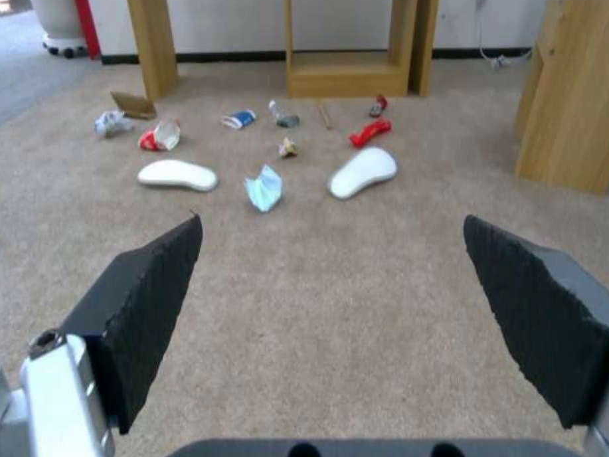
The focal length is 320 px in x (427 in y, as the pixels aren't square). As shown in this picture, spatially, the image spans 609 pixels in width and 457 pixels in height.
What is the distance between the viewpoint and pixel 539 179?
0.98 meters

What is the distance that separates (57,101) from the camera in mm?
1607

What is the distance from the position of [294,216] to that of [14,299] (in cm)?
64.5

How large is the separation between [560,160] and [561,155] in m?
0.01

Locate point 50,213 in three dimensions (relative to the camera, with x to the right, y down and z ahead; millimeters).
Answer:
(-730, -32, 912)

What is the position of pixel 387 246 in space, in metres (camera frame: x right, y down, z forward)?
(0.204, 0.034, 0.786)

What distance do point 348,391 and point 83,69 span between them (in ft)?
7.63

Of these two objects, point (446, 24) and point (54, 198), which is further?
point (446, 24)

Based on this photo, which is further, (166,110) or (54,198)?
(166,110)

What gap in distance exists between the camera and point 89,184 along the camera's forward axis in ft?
3.37

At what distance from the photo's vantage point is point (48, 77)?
1.92 metres

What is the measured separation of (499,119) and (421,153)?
1.605 ft

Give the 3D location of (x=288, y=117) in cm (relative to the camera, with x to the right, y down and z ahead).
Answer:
(-6.7, -34.3, 131.7)

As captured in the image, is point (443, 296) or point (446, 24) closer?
point (443, 296)

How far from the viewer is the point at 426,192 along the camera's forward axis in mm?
953

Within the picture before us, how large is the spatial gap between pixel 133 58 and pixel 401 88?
171.6cm

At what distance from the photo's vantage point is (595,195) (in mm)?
919

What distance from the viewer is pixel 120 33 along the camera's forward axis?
202.3 centimetres

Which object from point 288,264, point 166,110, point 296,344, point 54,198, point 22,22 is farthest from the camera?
point 22,22

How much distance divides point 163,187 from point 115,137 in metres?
0.46

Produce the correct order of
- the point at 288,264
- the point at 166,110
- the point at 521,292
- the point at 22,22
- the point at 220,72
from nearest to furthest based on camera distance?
1. the point at 521,292
2. the point at 288,264
3. the point at 166,110
4. the point at 220,72
5. the point at 22,22

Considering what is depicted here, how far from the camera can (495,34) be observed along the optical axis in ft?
6.58

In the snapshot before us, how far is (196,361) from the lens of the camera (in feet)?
1.89
